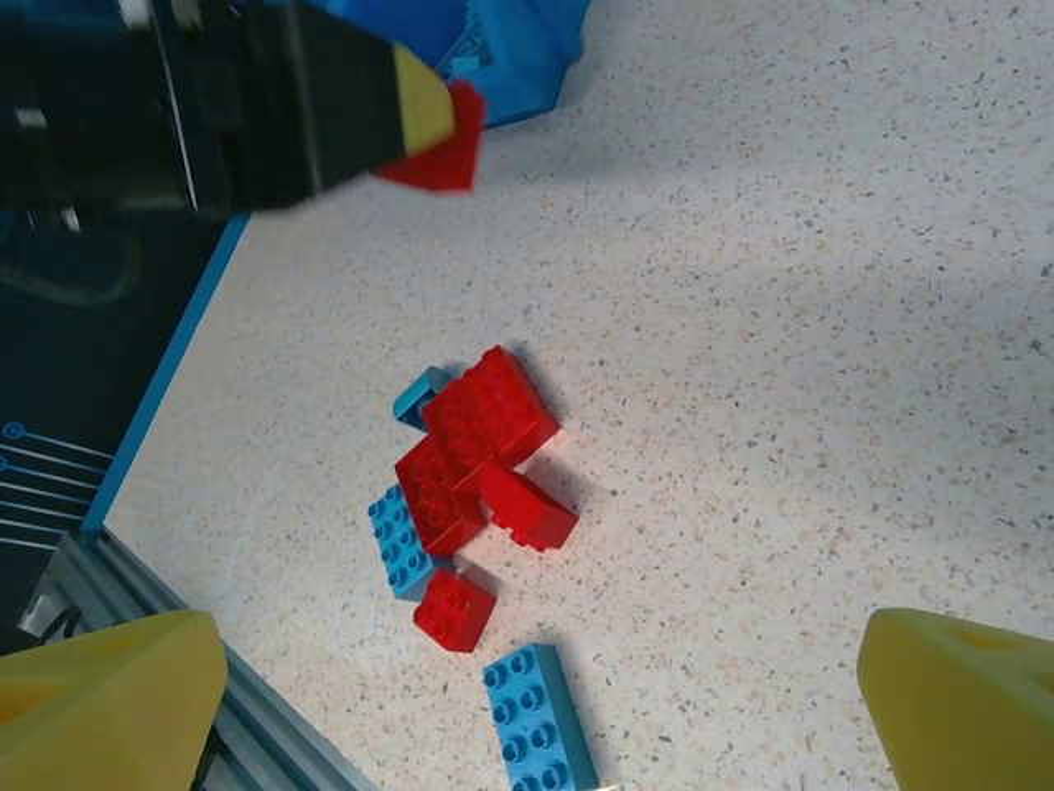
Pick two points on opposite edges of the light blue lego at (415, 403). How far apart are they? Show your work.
Physical span ≈ 3.7 cm
Opposite edges: (406, 423), (434, 368)
Apparent span = sqrt((434 - 406)^2 + (423 - 368)^2) = 62 px
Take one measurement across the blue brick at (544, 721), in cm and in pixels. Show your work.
Physical span ≈ 3.6 cm
Opposite edges: (499, 736), (574, 712)
Apparent span = sqrt((574 - 499)^2 + (736 - 712)^2) = 79 px
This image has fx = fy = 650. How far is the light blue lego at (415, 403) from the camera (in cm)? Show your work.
Depth = focal length * physical span / apparent span = 650 * 3.7 / 62 = 38.8 cm
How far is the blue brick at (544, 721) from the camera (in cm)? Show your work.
Depth = focal length * physical span / apparent span = 650 * 3.6 / 79 = 29.6 cm
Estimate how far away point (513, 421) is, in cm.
35.1
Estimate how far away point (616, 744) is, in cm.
27.6
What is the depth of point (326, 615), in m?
0.41
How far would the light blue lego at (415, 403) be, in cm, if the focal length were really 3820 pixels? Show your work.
Depth = focal length * physical span / apparent span = 3820 * 3.7 / 62 = 228.0 cm
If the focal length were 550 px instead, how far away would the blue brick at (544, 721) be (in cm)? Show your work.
Depth = focal length * physical span / apparent span = 550 * 3.6 / 79 = 25.1 cm
